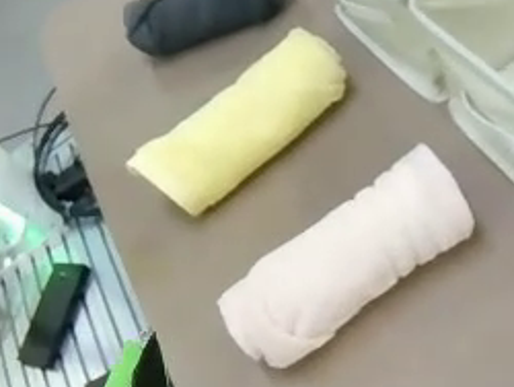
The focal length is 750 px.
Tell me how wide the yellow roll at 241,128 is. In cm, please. 8.2 centimeters
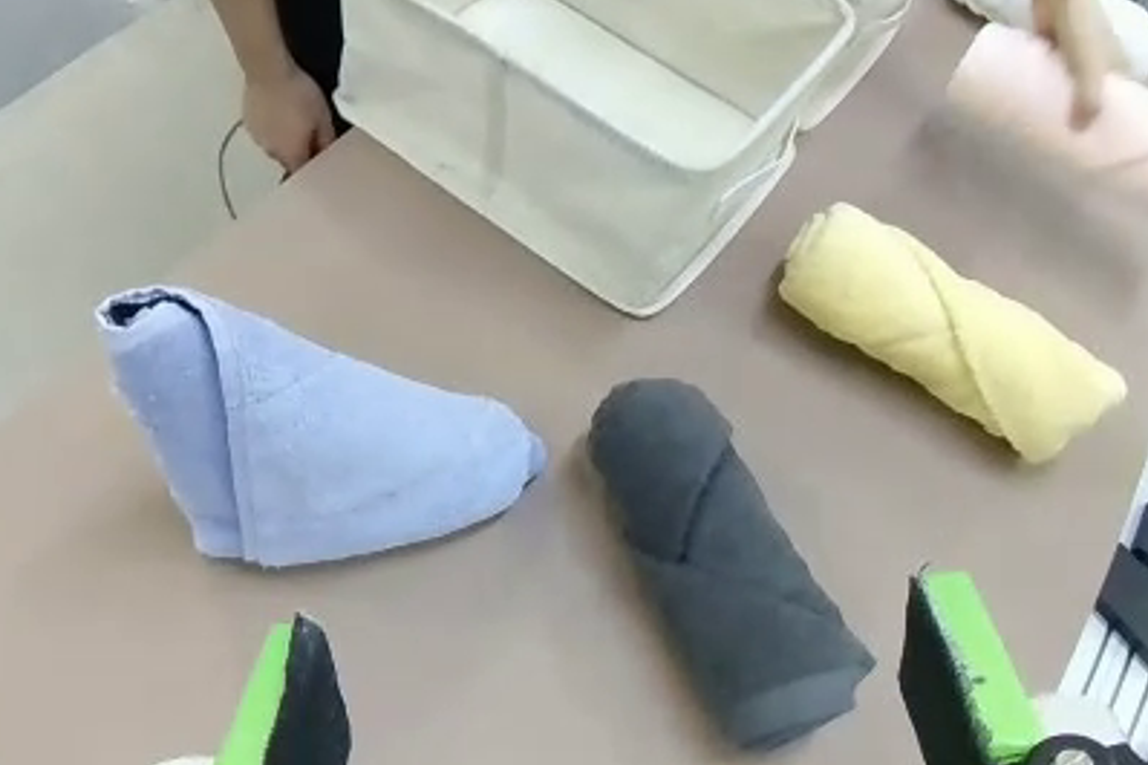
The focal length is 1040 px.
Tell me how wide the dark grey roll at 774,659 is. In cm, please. 7.6 centimeters
